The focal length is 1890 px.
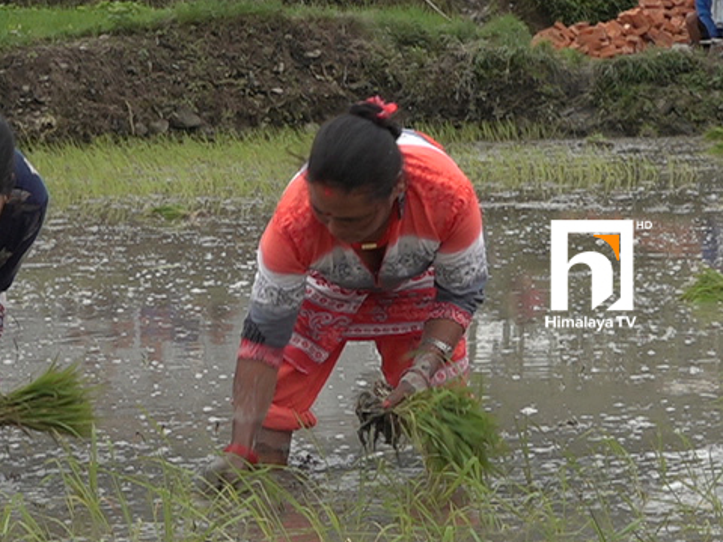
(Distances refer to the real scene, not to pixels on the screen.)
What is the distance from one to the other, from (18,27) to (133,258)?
618 cm

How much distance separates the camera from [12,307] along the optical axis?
287 inches

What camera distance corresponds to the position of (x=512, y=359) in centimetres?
604

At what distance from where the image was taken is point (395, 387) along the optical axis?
4.40 meters

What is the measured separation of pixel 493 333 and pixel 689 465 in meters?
2.12

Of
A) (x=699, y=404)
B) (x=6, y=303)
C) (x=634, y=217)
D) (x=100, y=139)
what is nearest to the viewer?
(x=699, y=404)

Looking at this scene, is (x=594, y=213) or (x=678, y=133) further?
(x=678, y=133)

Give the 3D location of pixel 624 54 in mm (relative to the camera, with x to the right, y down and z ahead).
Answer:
(2088, -1724, 14968)

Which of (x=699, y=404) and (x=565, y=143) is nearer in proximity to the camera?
(x=699, y=404)

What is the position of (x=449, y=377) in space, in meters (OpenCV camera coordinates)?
(0.21, 0.26, 4.57)

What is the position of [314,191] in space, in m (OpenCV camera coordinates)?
(-0.10, -0.17, 4.07)

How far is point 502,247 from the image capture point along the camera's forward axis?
331 inches

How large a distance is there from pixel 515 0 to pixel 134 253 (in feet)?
35.4

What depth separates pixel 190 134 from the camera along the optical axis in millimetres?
13919

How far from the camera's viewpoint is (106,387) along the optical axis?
5842 mm

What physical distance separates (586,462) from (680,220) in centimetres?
474

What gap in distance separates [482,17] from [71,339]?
40.2ft

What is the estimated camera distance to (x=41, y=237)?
9289 millimetres

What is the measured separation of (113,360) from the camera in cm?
626

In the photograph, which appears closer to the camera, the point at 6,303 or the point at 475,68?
the point at 6,303

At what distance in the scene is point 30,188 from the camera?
14.7ft

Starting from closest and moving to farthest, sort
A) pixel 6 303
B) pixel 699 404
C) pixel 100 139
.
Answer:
pixel 699 404
pixel 6 303
pixel 100 139

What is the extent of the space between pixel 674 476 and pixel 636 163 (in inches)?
293
